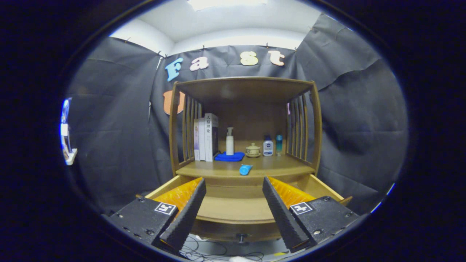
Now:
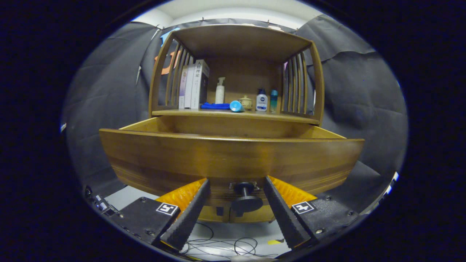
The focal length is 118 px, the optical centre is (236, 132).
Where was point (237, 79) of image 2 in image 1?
[244, 124]
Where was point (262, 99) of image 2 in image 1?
[268, 145]
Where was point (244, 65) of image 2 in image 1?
[249, 111]
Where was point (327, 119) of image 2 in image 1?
[331, 147]
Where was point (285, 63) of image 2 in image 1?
[288, 104]
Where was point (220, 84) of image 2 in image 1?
[229, 134]
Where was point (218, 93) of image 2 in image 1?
[229, 144]
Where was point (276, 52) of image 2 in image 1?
[278, 96]
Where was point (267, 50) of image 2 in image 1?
[269, 96]
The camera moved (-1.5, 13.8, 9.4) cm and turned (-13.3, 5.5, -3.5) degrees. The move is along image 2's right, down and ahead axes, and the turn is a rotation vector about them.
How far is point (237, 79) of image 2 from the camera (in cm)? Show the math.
Same point in image 1: (244, 124)
Lens distortion: too large to triangulate
Depth ≈ 59.4 cm
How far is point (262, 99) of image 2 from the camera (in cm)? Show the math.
Same point in image 1: (268, 145)
Lens distortion: too large to triangulate
Depth ≈ 59.7 cm
